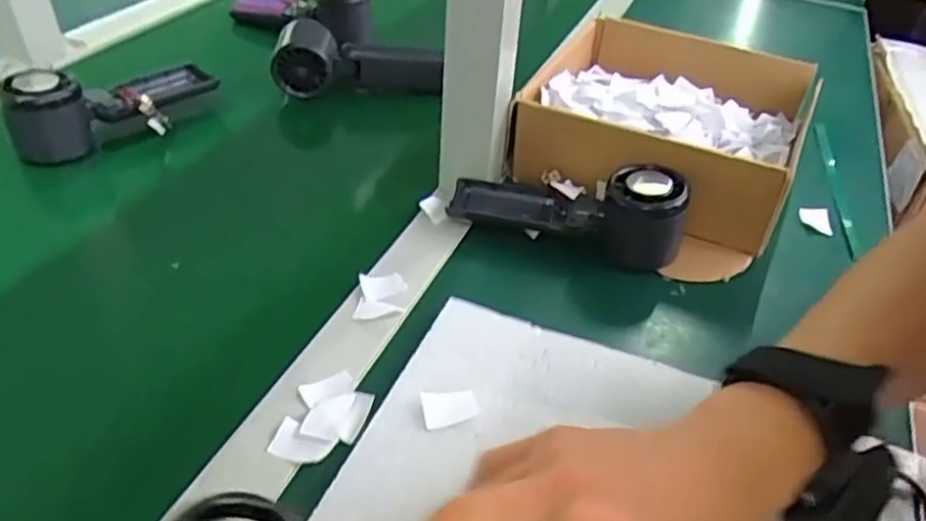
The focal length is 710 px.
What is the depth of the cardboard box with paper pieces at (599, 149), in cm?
59.6
